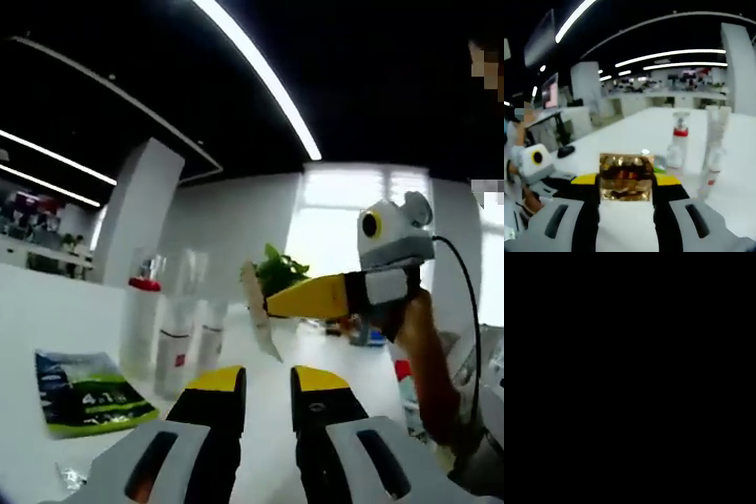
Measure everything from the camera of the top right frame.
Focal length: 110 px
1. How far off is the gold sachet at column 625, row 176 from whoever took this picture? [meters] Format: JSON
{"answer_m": 0.107}
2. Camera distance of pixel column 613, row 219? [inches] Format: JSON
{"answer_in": 6.8}
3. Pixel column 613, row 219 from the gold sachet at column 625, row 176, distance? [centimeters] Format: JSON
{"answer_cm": 16.1}
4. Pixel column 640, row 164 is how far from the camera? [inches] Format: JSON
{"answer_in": 4.4}
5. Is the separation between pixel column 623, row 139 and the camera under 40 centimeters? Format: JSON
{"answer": false}
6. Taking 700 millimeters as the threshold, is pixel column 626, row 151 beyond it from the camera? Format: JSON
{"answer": false}
